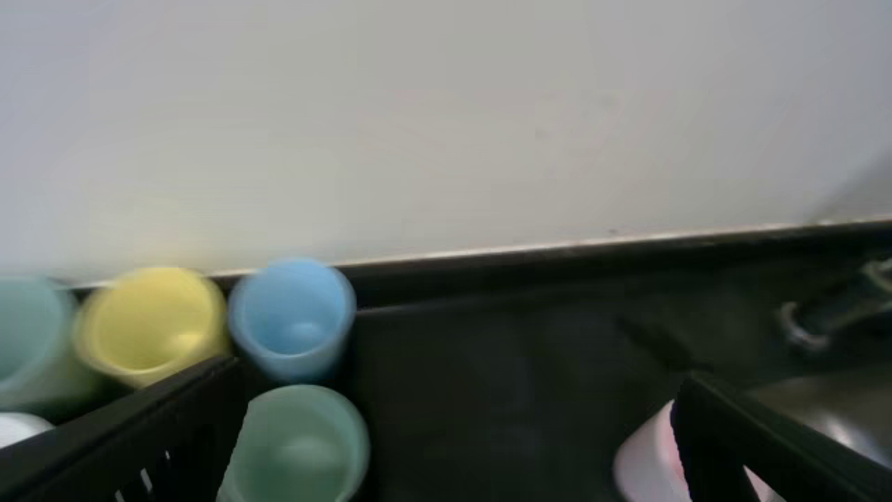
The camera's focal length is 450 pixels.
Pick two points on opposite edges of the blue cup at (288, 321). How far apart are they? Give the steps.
Real span ≈ 8.0 cm
Opposite edges: (229, 321), (353, 321)
Apparent span = 353 − 229 = 124 px
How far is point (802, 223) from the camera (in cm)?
52.0
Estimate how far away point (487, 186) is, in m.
0.34
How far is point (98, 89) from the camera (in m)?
0.22
